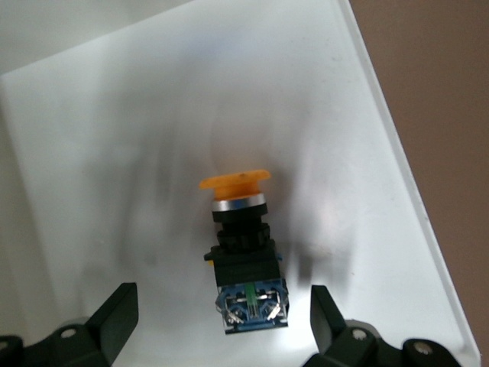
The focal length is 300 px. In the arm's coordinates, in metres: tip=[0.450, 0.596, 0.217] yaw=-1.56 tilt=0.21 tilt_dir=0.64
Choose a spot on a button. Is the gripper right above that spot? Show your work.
Button: pixel (241, 238)
Where the gripper would land: (226, 292)
Gap right in the picture ≈ 0.011 m
Gap up in the picture ≈ 0.032 m
Picture right, in the arm's axes = (cos(yaw), sin(yaw)) = (cos(-1.56), sin(-1.56)) = (0.011, -1.000)
Picture up, in the arm's axes = (-sin(yaw), cos(yaw)) = (1.000, 0.011)
Move = gap right * picture right + gap up * picture up = 0.011 * (0.011, -1.000) + 0.032 * (1.000, 0.011) = (0.032, -0.011) m
Goal = tip + move = (0.450, 0.596) + (0.032, -0.011) = (0.482, 0.585) m
Distance to move = sqrt(0.032^2 + (-0.011)^2) = 0.034 m
Lined up (within 0.02 m)? 0.034 >= 0.02, so no
